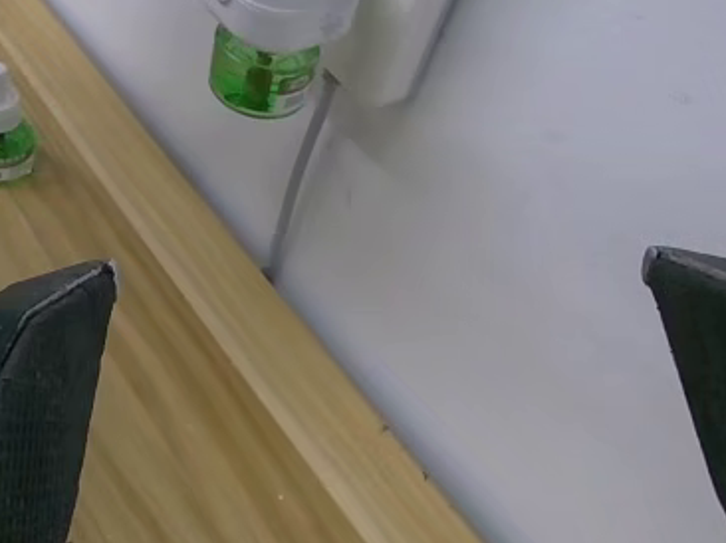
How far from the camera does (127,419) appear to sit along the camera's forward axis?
15.75 inches

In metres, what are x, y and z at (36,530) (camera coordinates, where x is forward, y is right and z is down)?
(0.075, -0.032, 0.025)

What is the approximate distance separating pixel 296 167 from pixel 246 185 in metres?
0.058

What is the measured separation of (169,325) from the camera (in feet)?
1.457

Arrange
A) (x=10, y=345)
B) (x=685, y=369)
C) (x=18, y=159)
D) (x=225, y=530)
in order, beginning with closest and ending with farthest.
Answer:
(x=10, y=345), (x=685, y=369), (x=225, y=530), (x=18, y=159)

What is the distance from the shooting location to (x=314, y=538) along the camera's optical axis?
389 millimetres

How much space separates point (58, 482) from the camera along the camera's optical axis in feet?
0.268

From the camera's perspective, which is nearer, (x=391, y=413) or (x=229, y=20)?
(x=229, y=20)

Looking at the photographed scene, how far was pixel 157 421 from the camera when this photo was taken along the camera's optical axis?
1.326 ft

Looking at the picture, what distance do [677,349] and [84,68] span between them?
1.849ft

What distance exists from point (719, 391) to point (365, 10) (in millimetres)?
281

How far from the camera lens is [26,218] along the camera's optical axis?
1.522 ft

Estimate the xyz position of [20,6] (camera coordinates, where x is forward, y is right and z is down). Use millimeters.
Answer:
(609, -284, -218)

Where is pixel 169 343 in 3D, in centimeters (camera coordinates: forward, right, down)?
(43.7, -10.9, 4.1)

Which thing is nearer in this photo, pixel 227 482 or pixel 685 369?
pixel 685 369

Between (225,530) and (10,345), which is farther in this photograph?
(225,530)

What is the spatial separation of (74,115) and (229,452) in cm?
27.8

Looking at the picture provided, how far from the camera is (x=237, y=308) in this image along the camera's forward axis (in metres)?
0.464

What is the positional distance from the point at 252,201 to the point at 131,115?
0.117 meters

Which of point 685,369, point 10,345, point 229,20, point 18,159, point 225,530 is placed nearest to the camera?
point 10,345

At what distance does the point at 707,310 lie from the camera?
0.302 feet

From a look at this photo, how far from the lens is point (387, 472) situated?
16.73 inches

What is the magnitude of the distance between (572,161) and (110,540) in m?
0.265
